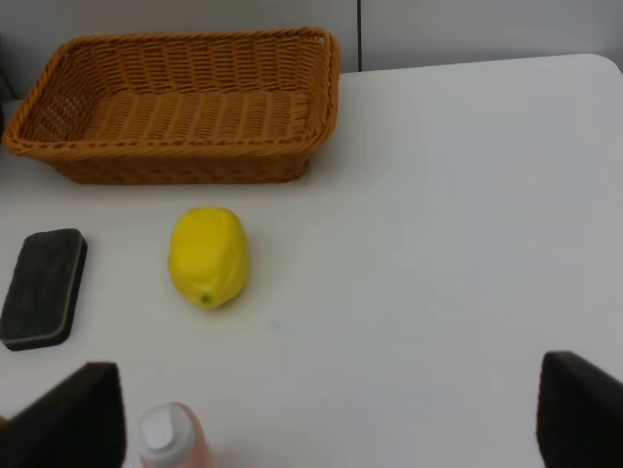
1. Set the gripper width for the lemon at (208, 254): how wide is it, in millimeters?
59 millimeters
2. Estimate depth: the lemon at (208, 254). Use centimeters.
42.3 centimeters
